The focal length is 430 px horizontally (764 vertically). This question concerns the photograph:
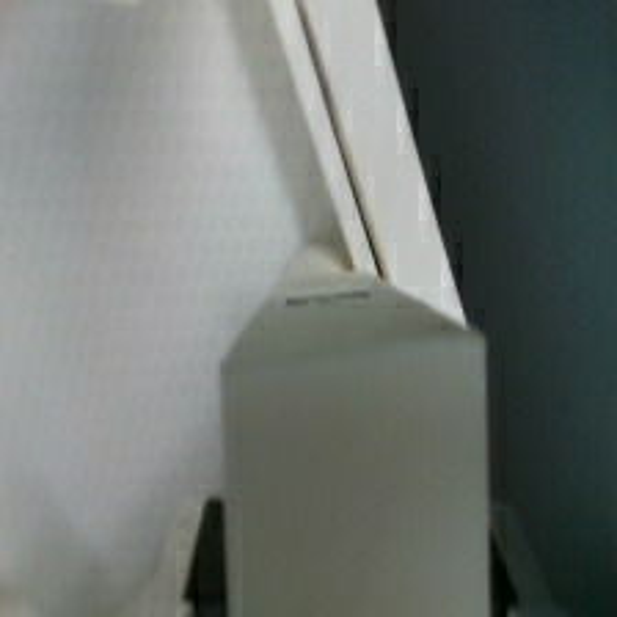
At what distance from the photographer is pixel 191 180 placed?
0.173 m

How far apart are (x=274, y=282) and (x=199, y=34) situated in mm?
61

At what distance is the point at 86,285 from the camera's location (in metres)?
0.174

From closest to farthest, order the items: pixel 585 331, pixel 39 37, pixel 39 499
1. pixel 39 37
2. pixel 39 499
3. pixel 585 331

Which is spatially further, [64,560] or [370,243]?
[64,560]

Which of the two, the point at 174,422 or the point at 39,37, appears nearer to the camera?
the point at 39,37

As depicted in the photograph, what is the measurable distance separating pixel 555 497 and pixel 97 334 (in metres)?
0.227

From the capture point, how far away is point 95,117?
16.3cm

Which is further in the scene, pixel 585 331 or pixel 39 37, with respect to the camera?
pixel 585 331

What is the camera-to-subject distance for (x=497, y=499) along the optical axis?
22.5 cm

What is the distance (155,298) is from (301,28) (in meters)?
0.087

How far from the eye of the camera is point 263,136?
0.173m

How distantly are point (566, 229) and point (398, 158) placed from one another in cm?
9.9

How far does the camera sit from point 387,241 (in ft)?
0.527

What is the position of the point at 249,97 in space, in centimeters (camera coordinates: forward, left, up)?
(17.0, 2.5, 4.5)

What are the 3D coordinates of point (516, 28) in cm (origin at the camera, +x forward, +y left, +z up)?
(18.2, -8.5, 6.4)

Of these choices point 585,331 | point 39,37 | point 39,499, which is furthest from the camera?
point 585,331

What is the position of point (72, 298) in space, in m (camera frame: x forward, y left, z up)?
(0.174, 0.096, 0.001)

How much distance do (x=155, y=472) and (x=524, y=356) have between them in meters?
0.175

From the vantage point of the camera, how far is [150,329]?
181 mm

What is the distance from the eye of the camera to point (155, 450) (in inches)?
7.49

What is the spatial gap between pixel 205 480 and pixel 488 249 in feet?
0.464

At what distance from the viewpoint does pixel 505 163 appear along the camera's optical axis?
0.632ft
